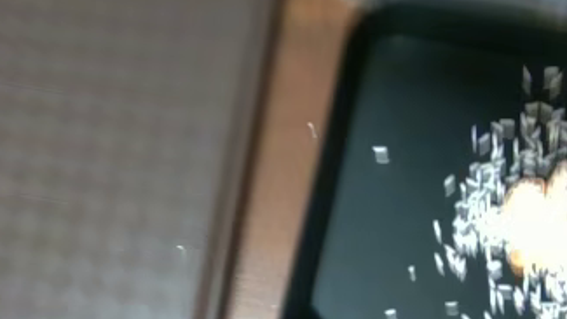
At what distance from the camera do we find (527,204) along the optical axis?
0.877 ft

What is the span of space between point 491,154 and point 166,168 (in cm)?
16.3

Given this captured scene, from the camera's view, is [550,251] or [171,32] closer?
[550,251]

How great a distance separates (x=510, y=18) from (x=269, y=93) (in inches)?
4.79

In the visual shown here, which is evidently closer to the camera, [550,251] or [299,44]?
[550,251]

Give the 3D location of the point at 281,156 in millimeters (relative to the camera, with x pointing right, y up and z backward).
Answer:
(-1, 2, -288)

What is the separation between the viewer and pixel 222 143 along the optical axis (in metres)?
0.292

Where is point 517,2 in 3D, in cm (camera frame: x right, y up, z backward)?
(11.0, 7.4, -26.6)

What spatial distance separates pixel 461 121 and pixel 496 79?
27 millimetres

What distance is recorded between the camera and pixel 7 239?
302mm

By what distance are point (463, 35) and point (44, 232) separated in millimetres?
237

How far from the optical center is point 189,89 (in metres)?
0.297

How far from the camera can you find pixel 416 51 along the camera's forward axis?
0.284 m

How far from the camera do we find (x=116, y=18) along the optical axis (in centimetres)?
30.7

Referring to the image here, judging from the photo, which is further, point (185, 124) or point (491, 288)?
point (185, 124)

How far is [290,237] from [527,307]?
0.117 metres

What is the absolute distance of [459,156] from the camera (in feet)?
0.904

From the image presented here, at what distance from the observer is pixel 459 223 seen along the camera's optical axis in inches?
10.71

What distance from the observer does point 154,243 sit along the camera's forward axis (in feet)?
0.954

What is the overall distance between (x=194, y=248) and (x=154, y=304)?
0.035 meters

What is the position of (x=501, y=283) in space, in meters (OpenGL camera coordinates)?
(0.104, -0.059, -0.266)
